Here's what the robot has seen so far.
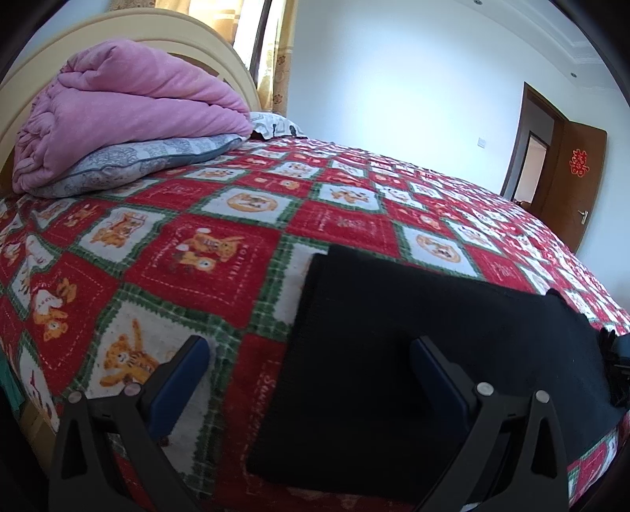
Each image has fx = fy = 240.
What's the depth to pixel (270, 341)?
117 mm.
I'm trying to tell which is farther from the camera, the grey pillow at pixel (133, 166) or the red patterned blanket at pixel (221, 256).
The grey pillow.
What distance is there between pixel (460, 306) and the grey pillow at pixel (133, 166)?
359 mm.
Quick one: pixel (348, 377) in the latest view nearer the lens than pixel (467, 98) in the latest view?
Yes.
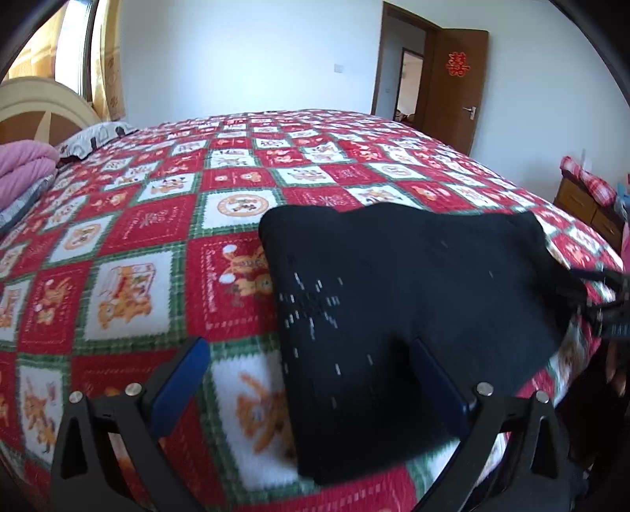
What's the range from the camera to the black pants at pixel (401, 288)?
128 mm.
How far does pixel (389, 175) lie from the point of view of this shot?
354 mm.
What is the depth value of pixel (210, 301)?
144 mm.
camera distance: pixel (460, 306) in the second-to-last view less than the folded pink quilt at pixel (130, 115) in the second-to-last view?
Yes.
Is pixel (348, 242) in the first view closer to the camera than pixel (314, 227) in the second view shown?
No.
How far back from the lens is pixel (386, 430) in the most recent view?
83 mm.
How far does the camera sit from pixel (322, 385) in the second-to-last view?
90 mm.
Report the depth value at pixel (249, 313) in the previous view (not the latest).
127 mm.
